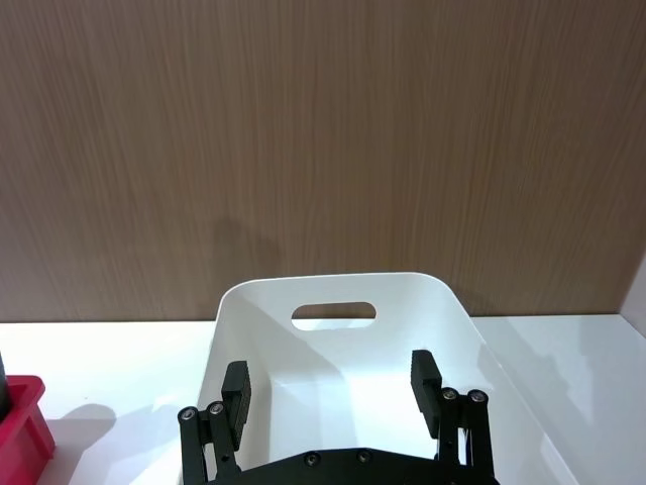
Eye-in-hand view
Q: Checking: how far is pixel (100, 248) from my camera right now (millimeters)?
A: around 443 mm
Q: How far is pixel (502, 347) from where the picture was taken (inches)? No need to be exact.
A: around 18 in
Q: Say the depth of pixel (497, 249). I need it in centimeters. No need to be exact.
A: around 45 cm
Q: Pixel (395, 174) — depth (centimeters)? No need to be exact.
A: around 41 cm
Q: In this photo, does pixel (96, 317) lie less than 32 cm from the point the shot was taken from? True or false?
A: false
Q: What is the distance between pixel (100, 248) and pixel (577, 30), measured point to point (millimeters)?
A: around 518 mm
